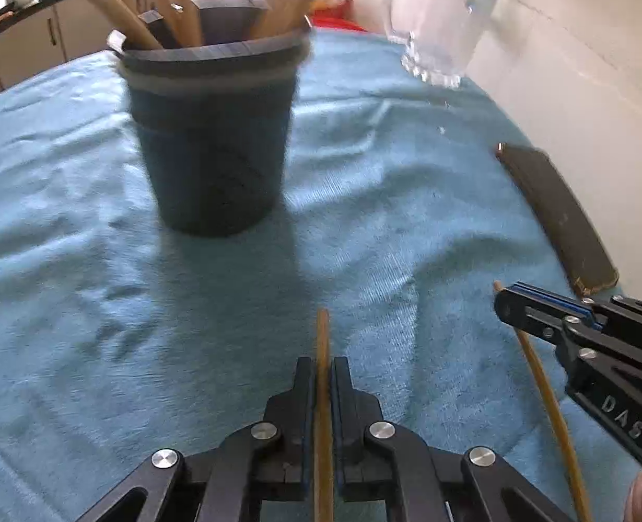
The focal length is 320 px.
How far from the camera would you say point [62, 352] is? Tell me briefly. -> It's 11.4 cm away.
From point [514, 233], how far is point [62, 352]? Tell me briefly. -> About 29.3 cm, straight-line.
camera to point [540, 58] distance pls
Tell me briefly. -> Maybe 34.1 cm.
How far away does the holder @ [213, 139] sit from the point where this was shot? Tell me briefly. -> The holder @ [213, 139] sits about 11.0 cm away.
How far from the holder @ [213, 139] is point [312, 154]? Tell me briefly. -> Close to 10.7 cm.
How far does the camera sit from point [188, 157]? Tell me briefly. -> Its depth is about 11.5 cm.
How far does point [513, 340] sit from point [188, 157]? Tell me briefly. -> approx 19.3 cm
Give me the depth of point [281, 153]. Tell me briefly. -> Somewhere near 14.8 cm.
